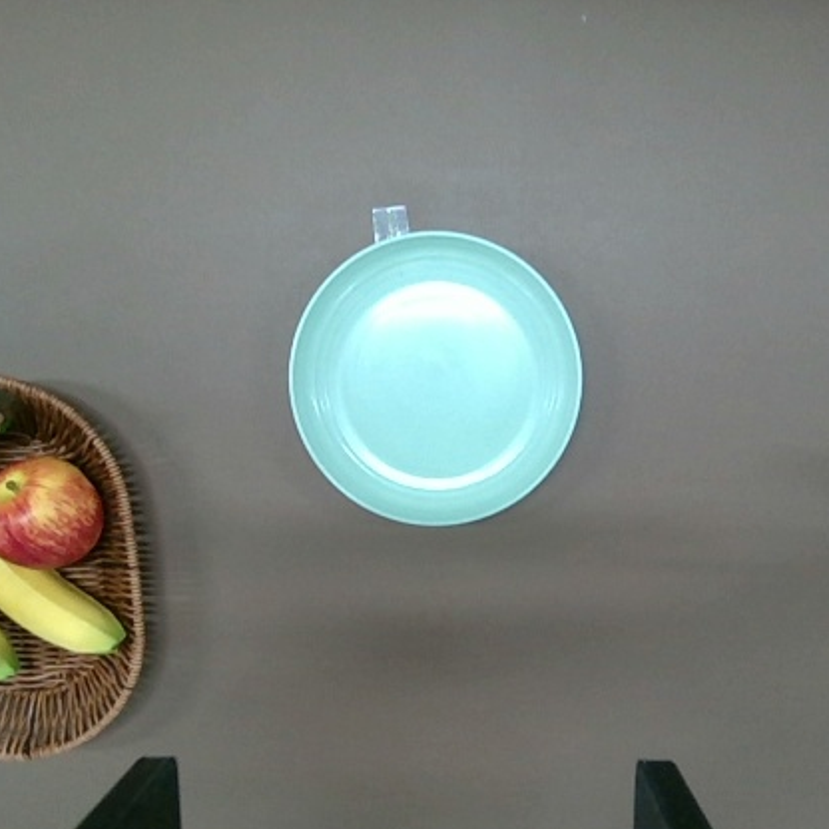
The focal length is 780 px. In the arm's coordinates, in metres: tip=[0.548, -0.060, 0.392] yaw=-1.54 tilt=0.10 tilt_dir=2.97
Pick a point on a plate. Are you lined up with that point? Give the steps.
Plate: pixel (437, 355)
Spot straight below the gripper: (454, 471)
Gap right in the picture ≈ -0.010 m
Gap up in the picture ≈ 0.081 m
Picture right, in the arm's axes = (cos(yaw), sin(yaw)) = (cos(-1.54), sin(-1.54)) = (0.031, -1.000)
Picture up, in the arm's axes = (-sin(yaw), cos(yaw)) = (1.000, 0.031)
Move = gap right × picture right + gap up × picture up = -0.010 × (0.031, -1.000) + 0.081 × (1.000, 0.031) = (0.081, 0.013) m
Target = tip + move = (0.548, -0.060) + (0.081, 0.013) = (0.629, -0.047) m
Length of the move = √(0.081² + 0.013²) = 0.082 m
Lined up (within 0.02 m)? 0.082 ≥ 0.02, so no
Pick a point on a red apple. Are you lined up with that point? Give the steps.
Red apple: pixel (38, 507)
Spot straight below the gripper: (454, 471)
Gap right in the picture ≈ -0.266 m
Gap up in the picture ≈ -0.008 m
Picture right, in the arm's axes = (cos(yaw), sin(yaw)) = (cos(-1.54), sin(-1.54)) = (0.031, -1.000)
Picture up, in the arm's axes = (-sin(yaw), cos(yaw)) = (1.000, 0.031)
Move = gap right × picture right + gap up × picture up = -0.266 × (0.031, -1.000) + (-0.008) × (1.000, 0.031) = (-0.016, 0.266) m
Target = tip + move = (0.548, -0.060) + (-0.016, 0.266) = (0.532, 0.206) m
Length of the move = √((-0.016)² + 0.266²) = 0.266 m
Lined up (within 0.02 m)? 0.266 ≥ 0.02, so no
